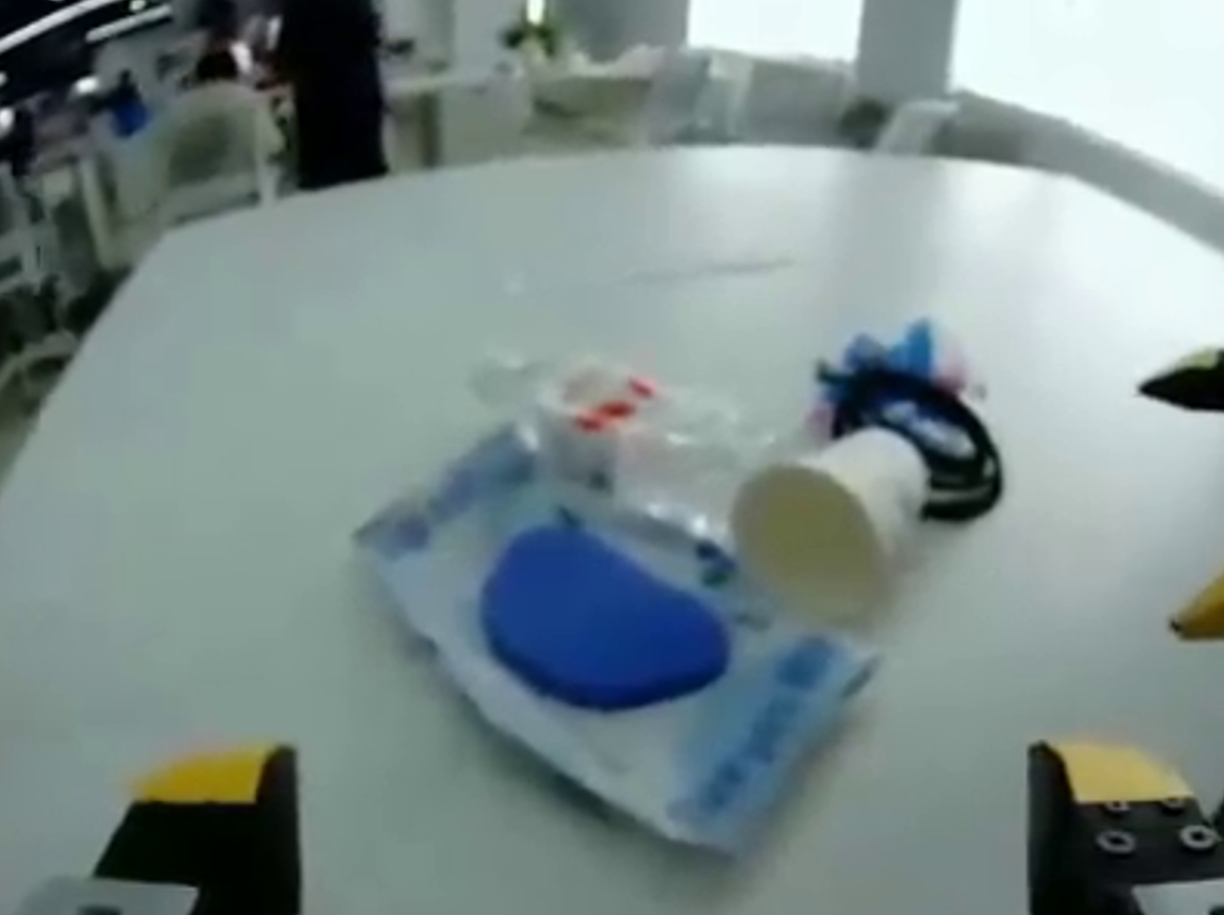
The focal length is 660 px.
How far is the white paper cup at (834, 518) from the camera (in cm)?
26.2
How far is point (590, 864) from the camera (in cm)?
18.7
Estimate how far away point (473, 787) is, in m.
0.206
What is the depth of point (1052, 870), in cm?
7.1
